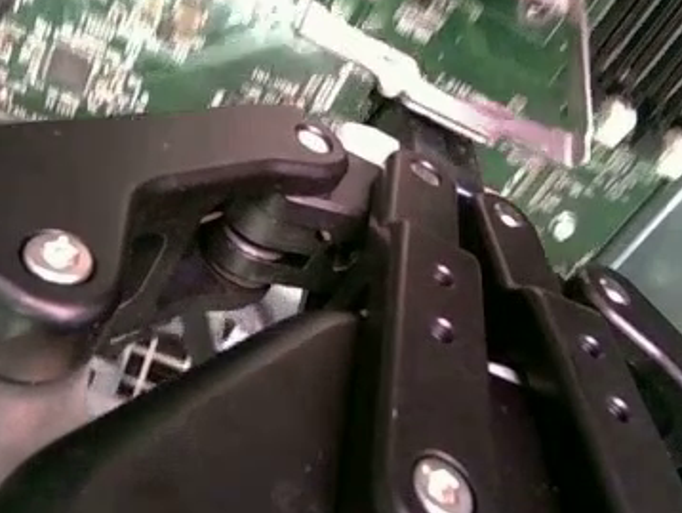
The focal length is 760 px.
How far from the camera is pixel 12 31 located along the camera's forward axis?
19.7cm

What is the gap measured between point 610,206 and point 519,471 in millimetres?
157

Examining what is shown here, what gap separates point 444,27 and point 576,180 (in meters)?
0.062

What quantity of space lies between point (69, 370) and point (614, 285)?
0.089 m

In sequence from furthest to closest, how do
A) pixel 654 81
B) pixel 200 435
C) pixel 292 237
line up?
pixel 654 81 → pixel 292 237 → pixel 200 435

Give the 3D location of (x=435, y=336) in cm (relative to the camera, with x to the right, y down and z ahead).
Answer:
(1.1, 0.9, 8.8)

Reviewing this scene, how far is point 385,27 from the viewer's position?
192mm

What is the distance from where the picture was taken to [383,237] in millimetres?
103

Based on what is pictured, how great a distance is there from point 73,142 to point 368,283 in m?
0.040

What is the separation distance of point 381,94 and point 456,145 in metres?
0.024

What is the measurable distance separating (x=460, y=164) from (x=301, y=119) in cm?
3.6

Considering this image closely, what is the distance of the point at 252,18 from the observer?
192 millimetres

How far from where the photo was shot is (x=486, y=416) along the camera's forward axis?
7.8 centimetres

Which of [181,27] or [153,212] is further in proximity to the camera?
[181,27]

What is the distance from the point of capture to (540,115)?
8.11 inches

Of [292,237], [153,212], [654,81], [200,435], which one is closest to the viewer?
[200,435]

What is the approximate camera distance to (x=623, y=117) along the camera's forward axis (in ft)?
0.610

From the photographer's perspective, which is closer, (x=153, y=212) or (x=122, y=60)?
(x=153, y=212)

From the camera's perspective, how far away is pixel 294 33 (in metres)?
0.195

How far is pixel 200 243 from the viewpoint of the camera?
11.5 centimetres

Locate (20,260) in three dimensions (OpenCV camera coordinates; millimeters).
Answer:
(-30, 0, 72)

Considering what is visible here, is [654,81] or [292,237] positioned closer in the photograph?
[292,237]

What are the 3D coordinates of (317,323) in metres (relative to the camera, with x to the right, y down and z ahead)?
(-0.003, 0.008, 0.091)
